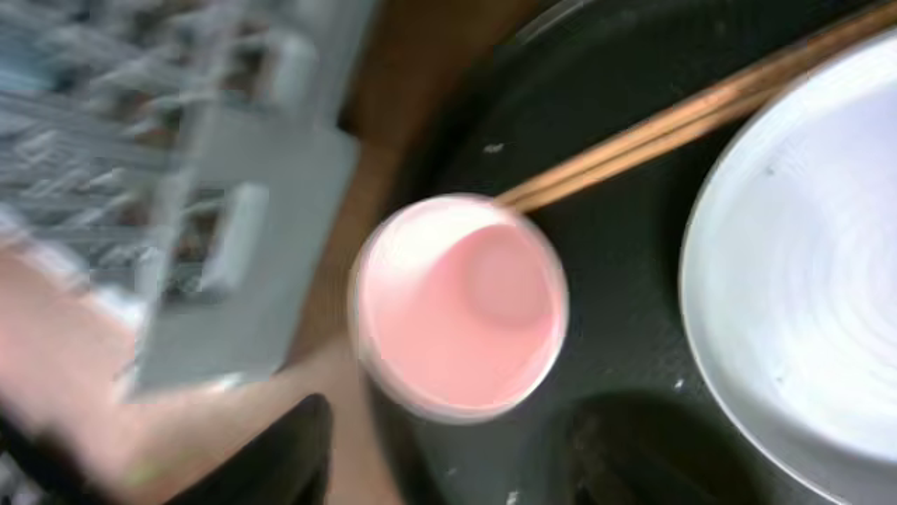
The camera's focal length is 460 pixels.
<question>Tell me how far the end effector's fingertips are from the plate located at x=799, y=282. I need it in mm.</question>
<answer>About 181 mm</answer>
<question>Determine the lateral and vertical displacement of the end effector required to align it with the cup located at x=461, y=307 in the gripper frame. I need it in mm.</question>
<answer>Right by 7 mm and down by 38 mm</answer>
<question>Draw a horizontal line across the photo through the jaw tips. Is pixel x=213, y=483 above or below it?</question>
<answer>Below</answer>
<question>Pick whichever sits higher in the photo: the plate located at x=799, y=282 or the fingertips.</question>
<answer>The plate located at x=799, y=282</answer>
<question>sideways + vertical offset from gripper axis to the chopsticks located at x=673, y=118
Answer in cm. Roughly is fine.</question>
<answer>Right by 10 cm and up by 4 cm</answer>
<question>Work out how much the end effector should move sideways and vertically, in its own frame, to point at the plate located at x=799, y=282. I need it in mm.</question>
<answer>Right by 150 mm and down by 21 mm</answer>
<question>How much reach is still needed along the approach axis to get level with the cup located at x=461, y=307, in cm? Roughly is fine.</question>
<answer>About 10 cm</answer>
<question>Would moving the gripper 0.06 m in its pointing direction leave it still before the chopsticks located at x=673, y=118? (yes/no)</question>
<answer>Yes</answer>
